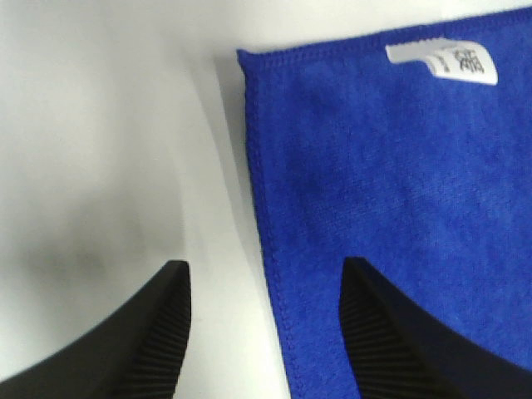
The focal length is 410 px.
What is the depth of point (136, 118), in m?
0.137
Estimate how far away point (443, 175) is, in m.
0.172
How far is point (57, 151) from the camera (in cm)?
13.3
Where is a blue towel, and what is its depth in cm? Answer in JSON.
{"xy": [385, 162], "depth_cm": 16.3}
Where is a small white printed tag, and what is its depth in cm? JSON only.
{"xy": [460, 60], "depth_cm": 16.0}
